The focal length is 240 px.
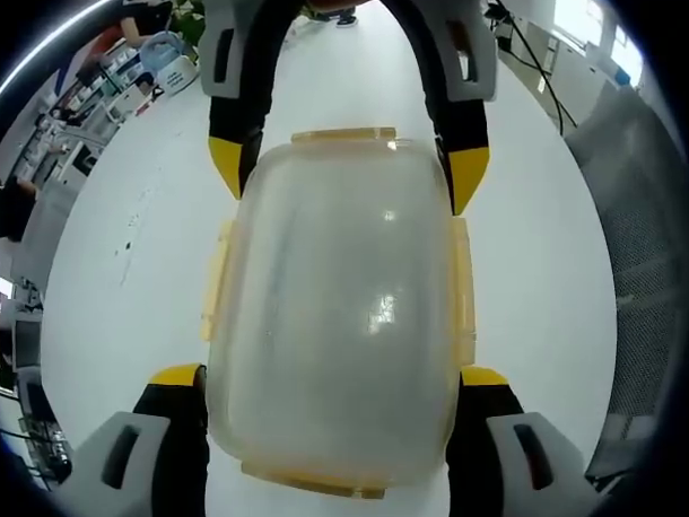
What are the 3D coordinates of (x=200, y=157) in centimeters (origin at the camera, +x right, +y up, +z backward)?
(-18.9, 13.3, -25.4)

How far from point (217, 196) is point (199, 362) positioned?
164 mm

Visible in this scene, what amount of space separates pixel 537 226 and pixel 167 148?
0.512m

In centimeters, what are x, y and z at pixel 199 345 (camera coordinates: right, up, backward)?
(-12.1, -7.4, -16.5)

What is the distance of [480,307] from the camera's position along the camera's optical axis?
14.8cm

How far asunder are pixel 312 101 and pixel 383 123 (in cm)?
10.8

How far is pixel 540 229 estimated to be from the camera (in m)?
0.160

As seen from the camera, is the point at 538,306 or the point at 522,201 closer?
the point at 538,306

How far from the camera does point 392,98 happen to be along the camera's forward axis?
24.2 centimetres

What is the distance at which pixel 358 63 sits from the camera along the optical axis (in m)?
0.293

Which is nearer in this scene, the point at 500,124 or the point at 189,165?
the point at 500,124

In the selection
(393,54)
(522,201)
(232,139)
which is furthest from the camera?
(393,54)

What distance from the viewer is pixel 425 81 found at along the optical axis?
79 mm

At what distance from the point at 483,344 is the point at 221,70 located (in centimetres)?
22.3

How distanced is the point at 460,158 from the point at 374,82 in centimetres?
25.5

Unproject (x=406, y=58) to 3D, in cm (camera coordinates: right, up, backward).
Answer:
(10.8, 34.0, -29.0)

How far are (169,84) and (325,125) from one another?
577 mm

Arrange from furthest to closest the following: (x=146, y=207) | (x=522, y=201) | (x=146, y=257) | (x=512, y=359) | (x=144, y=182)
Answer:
(x=144, y=182) → (x=146, y=207) → (x=146, y=257) → (x=522, y=201) → (x=512, y=359)

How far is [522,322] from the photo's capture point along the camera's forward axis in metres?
0.138

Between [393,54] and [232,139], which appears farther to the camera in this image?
[393,54]

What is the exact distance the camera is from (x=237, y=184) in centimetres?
12.7

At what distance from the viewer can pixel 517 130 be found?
20.5 cm

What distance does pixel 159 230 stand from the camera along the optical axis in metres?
0.219
